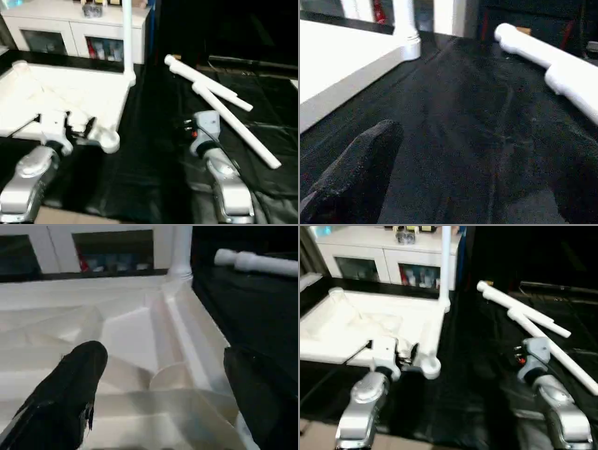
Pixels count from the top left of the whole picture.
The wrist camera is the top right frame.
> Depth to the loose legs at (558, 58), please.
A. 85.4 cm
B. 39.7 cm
B
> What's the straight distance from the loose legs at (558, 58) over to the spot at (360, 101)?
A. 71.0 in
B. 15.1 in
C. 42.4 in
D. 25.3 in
B
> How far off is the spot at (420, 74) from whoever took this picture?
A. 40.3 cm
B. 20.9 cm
A
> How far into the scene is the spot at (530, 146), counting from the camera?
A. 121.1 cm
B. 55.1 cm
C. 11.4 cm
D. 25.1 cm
D
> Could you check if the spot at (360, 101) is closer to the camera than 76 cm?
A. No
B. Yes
B
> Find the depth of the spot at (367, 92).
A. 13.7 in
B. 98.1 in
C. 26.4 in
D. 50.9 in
A
